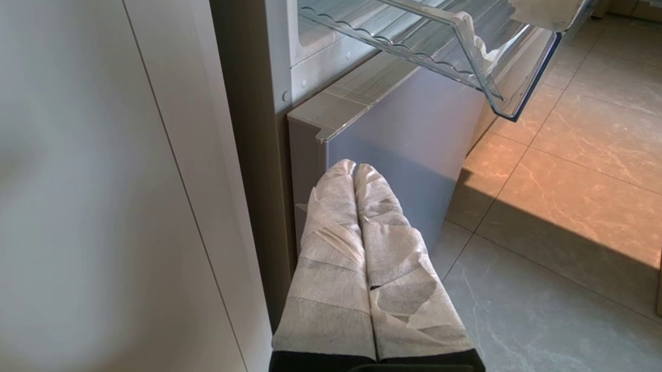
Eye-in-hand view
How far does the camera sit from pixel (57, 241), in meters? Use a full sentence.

The distance between the camera and pixel (57, 241) comes out to 0.252 meters.

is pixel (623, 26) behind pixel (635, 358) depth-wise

Yes

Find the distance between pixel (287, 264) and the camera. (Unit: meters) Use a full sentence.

Pixel (287, 264) lies at roughly 0.521 meters from the camera.

